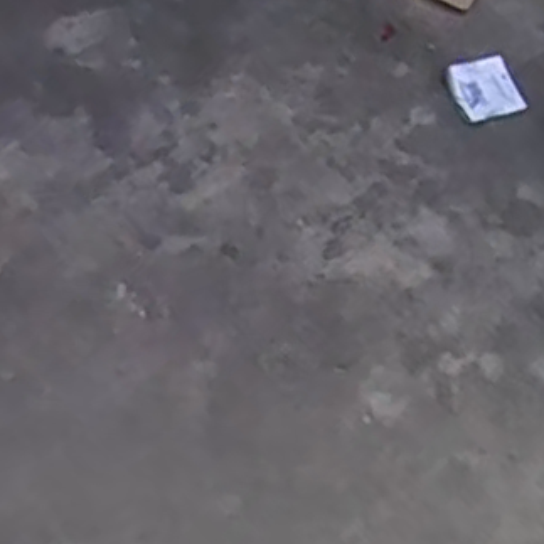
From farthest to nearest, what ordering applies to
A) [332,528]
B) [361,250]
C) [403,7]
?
[403,7]
[361,250]
[332,528]

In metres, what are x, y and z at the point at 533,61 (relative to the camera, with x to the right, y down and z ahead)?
(0.434, -0.350, 1.675)

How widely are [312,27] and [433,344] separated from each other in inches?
23.55

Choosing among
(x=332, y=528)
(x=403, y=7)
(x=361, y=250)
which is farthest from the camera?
(x=403, y=7)

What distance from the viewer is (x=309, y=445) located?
4.606ft

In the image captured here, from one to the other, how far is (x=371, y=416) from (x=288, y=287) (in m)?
0.23

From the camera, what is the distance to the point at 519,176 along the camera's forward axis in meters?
1.59

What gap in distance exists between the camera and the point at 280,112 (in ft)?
5.40

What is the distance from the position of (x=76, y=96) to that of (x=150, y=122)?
0.409ft

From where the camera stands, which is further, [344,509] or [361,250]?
[361,250]

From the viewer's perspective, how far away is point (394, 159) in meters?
1.61

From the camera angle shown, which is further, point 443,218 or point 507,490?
point 443,218

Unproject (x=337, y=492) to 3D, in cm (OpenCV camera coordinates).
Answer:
(8.8, 29.6, 137.1)

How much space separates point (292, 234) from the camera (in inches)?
60.91

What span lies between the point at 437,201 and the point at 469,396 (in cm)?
32.6

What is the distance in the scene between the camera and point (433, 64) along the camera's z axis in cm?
166.3

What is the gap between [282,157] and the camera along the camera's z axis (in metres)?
1.61

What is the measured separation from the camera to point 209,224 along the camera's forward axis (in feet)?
5.11

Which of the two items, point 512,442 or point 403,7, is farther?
point 403,7

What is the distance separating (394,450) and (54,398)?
1.567 ft

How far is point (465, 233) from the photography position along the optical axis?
155.0 centimetres

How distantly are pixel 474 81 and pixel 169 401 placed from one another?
71.2 centimetres

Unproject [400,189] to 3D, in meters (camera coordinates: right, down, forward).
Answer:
(0.200, -0.129, 1.589)
